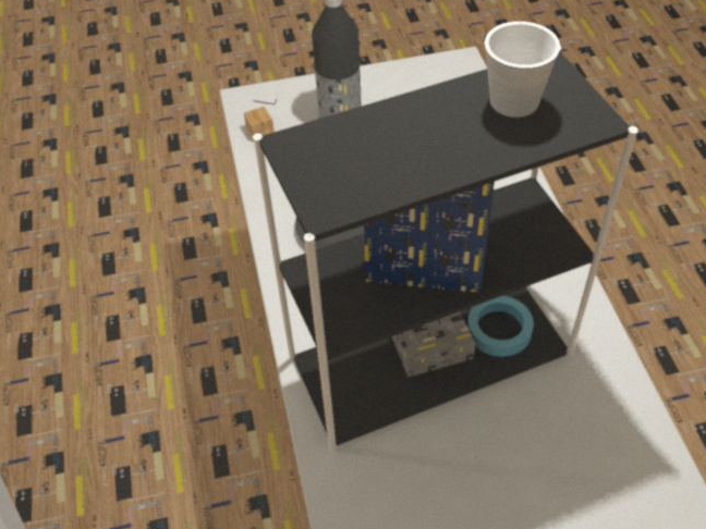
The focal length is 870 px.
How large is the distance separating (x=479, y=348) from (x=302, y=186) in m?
0.55

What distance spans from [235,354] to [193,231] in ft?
1.61

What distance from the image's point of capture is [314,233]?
0.96 metres

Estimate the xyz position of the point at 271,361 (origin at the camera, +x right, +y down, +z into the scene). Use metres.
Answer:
(-0.223, 0.268, 2.406)

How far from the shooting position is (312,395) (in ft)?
4.54

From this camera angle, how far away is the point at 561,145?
103.5 cm

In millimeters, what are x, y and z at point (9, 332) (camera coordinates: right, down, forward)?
(-976, 193, 2500)

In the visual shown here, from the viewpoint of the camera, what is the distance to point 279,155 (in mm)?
1040

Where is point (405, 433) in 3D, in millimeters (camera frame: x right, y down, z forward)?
(82, 261, 1346)

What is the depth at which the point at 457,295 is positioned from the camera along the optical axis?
1199 millimetres

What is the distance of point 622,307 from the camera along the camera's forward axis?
2.48m

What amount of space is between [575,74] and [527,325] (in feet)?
1.51

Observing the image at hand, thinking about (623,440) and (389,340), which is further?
(389,340)

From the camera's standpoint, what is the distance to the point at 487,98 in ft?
3.58

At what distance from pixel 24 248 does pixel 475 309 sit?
1746 mm

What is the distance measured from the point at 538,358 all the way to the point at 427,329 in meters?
0.19

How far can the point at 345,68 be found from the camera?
1631 millimetres

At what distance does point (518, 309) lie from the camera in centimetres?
144.5

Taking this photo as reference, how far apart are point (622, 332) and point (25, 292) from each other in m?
1.82
